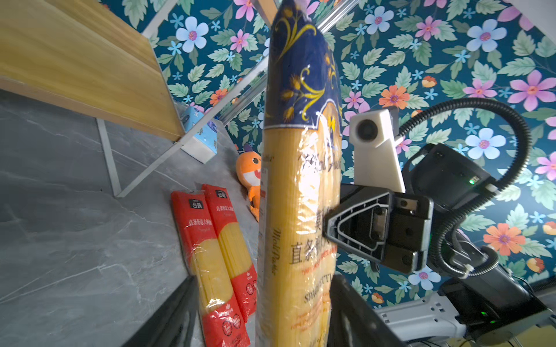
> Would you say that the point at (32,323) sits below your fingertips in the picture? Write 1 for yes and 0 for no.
1.
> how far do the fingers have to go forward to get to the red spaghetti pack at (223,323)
4.8 in.
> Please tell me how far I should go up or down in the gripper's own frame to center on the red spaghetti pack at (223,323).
Down by 10.0 in.
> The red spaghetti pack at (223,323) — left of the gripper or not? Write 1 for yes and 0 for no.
1
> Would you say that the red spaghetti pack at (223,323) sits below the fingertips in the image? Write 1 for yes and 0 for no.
1.
